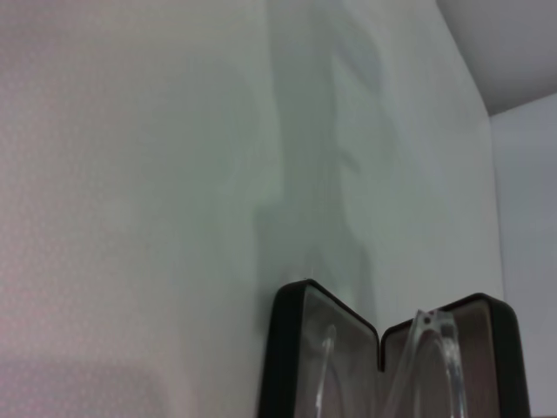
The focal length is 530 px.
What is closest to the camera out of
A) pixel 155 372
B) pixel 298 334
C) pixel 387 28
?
pixel 155 372

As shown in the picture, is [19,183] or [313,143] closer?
[19,183]

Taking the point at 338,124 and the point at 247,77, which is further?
the point at 338,124

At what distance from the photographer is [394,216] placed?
1.194 feet

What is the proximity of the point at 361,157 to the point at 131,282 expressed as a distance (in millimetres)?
206

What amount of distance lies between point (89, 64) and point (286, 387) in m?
0.14

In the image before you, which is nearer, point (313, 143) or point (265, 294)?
point (265, 294)

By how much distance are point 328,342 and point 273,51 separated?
0.16 meters

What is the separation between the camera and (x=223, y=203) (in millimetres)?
224

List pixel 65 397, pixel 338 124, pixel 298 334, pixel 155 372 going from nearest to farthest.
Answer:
pixel 65 397, pixel 155 372, pixel 298 334, pixel 338 124

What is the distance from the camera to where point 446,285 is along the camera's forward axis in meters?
0.41

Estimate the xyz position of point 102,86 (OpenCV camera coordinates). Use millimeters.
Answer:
(-64, -43, 186)

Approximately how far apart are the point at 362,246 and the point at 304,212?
0.06 meters

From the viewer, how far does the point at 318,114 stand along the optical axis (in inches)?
12.22

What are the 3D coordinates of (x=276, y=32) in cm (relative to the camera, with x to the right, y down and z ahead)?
(-0.4, -9.9, 29.4)

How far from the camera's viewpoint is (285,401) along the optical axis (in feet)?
0.67

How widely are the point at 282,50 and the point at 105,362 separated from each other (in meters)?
0.20

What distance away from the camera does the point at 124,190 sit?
18.3 centimetres

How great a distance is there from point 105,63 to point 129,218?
2.23 inches

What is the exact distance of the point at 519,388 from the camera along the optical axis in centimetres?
19.6

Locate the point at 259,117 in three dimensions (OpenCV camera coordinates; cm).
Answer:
(-1.2, -4.6, 26.1)

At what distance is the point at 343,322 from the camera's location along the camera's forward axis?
0.25 m

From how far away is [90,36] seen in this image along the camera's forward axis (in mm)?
187
